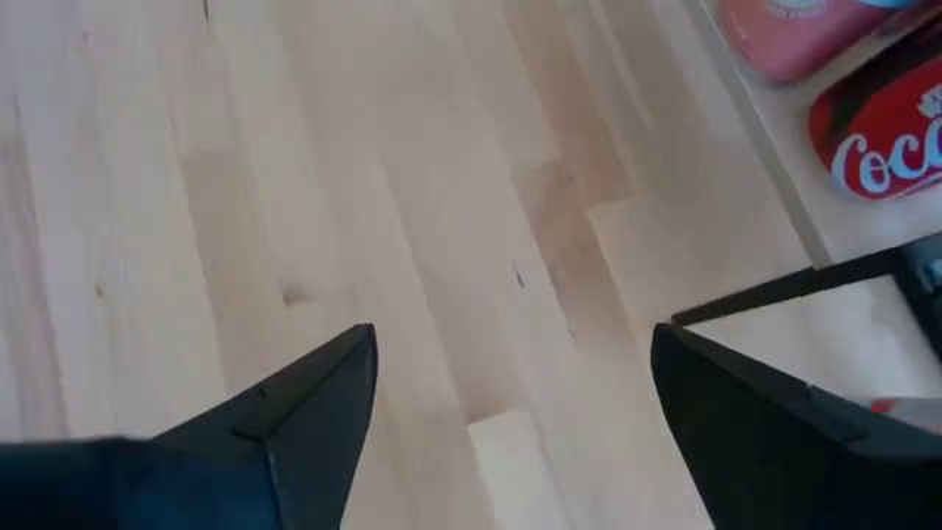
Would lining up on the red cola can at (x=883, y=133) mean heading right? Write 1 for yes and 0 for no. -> 1
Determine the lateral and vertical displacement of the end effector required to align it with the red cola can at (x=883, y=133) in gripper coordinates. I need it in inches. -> Move the gripper 6.5 in to the right and 1.4 in up.
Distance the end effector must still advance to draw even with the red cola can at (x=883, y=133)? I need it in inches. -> Roughly 4.5 in ahead of the tips.
